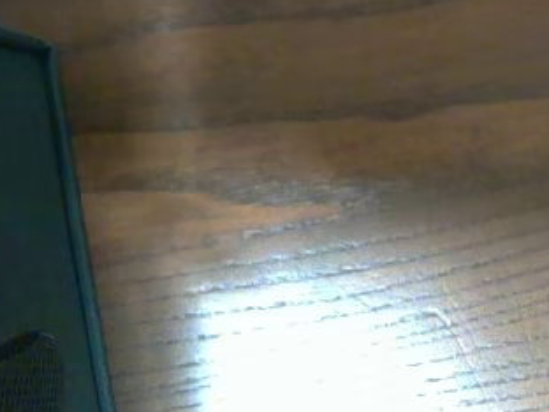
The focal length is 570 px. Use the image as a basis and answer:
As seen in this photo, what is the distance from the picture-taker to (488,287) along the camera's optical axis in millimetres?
138

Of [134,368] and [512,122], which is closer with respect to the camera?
[512,122]

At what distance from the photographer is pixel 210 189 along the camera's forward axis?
0.482 ft

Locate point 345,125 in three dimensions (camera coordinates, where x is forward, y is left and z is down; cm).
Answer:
(13.9, -1.8, -2.0)

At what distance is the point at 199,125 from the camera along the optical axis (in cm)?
14.5

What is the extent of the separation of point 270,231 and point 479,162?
5.5 cm

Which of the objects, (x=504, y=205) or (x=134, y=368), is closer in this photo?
(x=504, y=205)

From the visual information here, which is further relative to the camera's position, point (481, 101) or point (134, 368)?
point (134, 368)

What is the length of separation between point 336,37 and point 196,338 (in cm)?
8.4

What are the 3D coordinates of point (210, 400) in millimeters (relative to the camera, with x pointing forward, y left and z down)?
(154, 16, 50)

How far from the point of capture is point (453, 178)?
13.6 cm

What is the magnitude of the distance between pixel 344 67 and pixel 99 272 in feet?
0.27

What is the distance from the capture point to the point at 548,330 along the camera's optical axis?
0.14 meters

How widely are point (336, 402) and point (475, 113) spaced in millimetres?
81

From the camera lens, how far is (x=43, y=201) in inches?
5.43

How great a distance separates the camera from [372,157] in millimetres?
139

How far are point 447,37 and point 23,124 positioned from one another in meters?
0.10

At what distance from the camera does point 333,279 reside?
5.68 inches

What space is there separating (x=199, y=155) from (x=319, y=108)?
3.2 cm

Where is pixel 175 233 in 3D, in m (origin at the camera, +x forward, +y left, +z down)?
(0.150, 0.025, 0.007)

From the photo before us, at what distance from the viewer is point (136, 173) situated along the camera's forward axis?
150 millimetres
